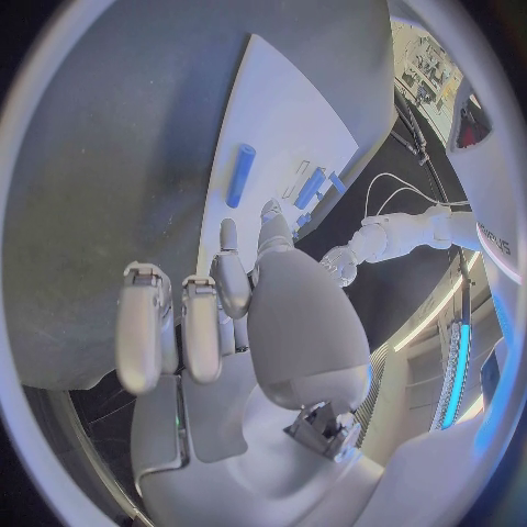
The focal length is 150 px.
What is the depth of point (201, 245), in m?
0.18
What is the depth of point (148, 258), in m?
0.13
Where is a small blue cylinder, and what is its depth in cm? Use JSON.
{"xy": [246, 153], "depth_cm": 10.4}
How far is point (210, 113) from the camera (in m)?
0.08
